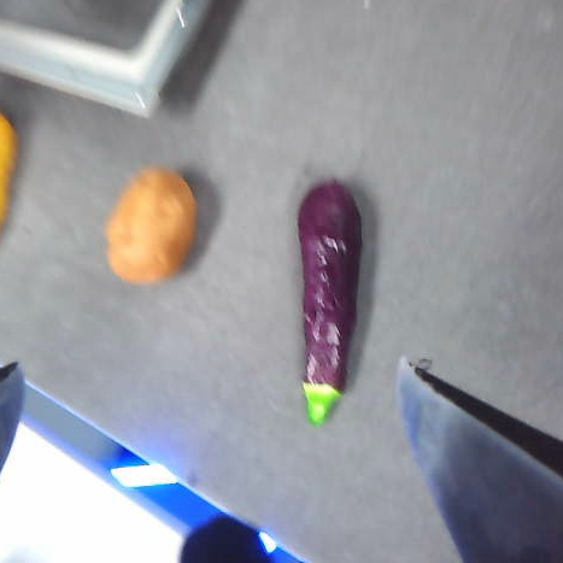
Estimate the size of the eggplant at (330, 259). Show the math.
Actual size ~ 15.2 cm
Edge pixels: (328, 181), (335, 403)
Size in pixels = sqrt((335 - 328)**2 + (403 - 181)**2) = 222 px
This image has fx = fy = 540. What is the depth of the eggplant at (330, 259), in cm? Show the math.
Distance from the camera = focal length * actual size / size in pixels = 540 * 15.2 / 222 = 37.0 cm
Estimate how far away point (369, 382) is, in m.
0.375
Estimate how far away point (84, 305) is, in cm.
46.2
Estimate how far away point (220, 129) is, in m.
0.455
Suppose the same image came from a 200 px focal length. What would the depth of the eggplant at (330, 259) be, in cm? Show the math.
Distance from the camera = focal length * actual size / size in pixels = 200 * 15.2 / 222 = 13.7 cm
